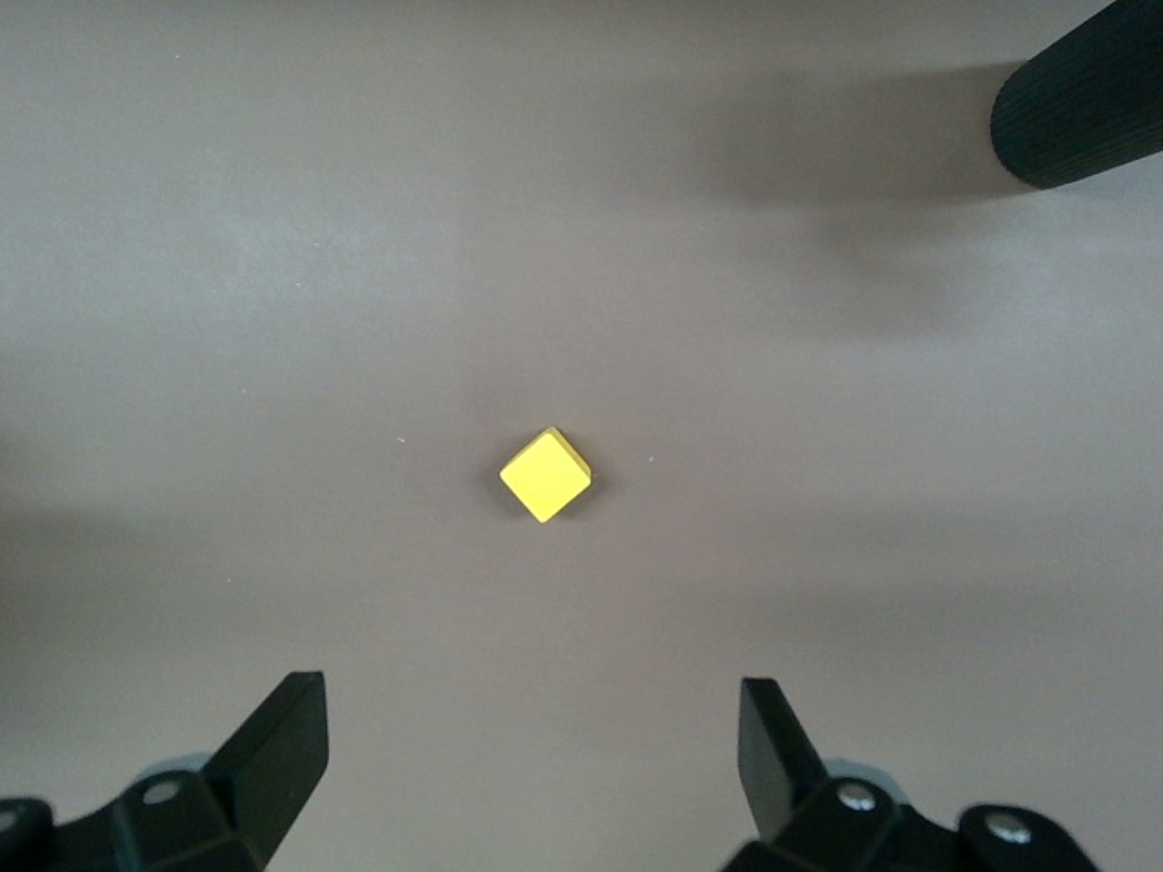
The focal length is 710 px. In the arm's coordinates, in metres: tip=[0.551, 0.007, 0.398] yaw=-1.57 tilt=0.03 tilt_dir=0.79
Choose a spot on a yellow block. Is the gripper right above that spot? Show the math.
Yellow block: pixel (547, 473)
Where the gripper would land: (577, 476)
Gap right in the picture ≈ -0.022 m
Gap up in the picture ≈ 0.002 m
Picture right, in the arm's axes = (cos(yaw), sin(yaw)) = (cos(-1.57), sin(-1.57)) = (0.001, -1.000)
Picture up, in the arm's axes = (-sin(yaw), cos(yaw)) = (1.000, 0.001)
Move = gap right × picture right + gap up × picture up = -0.022 × (0.001, -1.000) + 0.002 × (1.000, 0.001) = (0.002, 0.022) m
New position = tip + move = (0.551, 0.007) + (0.002, 0.022) = (0.553, 0.029) m
Length of the move = √(0.002² + 0.022²) = 0.022 m
Lined up (within 0.02 m)? 0.022 ≥ 0.02, so no
